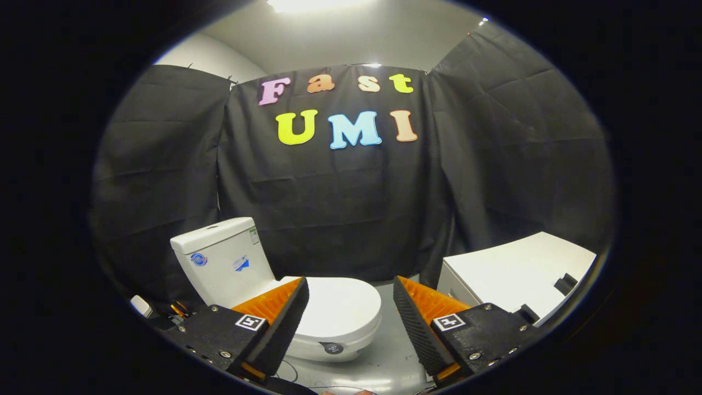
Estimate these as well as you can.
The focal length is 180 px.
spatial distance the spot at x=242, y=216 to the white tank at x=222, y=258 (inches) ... 31.4
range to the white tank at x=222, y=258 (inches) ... 15.6
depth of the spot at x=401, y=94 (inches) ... 45.6
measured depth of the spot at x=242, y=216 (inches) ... 42.4
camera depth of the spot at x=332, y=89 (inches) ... 45.4
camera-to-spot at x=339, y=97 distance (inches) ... 45.0
